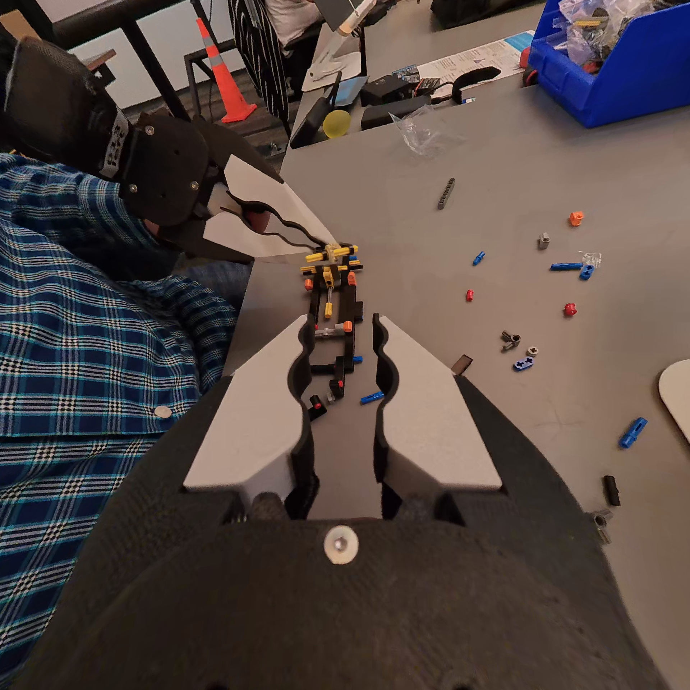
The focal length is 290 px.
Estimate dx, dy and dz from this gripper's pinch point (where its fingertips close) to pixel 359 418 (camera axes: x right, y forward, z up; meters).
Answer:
(0.011, 0.087, -0.076)

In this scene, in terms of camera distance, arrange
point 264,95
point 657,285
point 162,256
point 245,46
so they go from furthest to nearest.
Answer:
1. point 264,95
2. point 245,46
3. point 162,256
4. point 657,285

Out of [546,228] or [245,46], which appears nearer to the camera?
[546,228]

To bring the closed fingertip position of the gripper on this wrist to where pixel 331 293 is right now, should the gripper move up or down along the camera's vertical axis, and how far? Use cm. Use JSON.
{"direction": "up", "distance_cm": 4.1}

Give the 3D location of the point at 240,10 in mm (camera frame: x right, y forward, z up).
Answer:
(-518, 1441, 1665)

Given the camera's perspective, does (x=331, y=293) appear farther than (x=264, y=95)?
No

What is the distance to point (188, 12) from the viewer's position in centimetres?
319.0

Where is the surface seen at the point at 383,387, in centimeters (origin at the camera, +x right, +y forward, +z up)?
(1.5, 11.2, -1.7)

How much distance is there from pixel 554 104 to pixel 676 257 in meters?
0.338

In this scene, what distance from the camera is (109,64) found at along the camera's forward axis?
10.865 feet

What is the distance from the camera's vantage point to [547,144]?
1.256ft

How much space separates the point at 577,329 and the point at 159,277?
0.481 metres

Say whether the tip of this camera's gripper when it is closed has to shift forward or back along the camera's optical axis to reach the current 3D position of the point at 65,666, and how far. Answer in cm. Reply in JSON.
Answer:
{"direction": "back", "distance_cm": 11.3}

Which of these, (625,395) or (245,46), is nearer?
(625,395)

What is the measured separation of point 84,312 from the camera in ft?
0.673

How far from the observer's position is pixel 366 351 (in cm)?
27.3

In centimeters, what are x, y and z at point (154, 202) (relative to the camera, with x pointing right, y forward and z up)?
(-13.6, 20.7, 10.1)

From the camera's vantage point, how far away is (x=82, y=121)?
0.133 m

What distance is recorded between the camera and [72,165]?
0.144 metres

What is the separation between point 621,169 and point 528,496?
0.444 meters

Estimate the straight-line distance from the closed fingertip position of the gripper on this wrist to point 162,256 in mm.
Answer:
309

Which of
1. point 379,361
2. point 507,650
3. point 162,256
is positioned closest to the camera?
point 507,650

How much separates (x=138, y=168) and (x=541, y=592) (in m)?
0.284

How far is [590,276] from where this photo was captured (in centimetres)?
26.1

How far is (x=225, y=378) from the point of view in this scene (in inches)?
3.65

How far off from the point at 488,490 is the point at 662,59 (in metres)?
0.532

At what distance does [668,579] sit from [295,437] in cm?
22.2
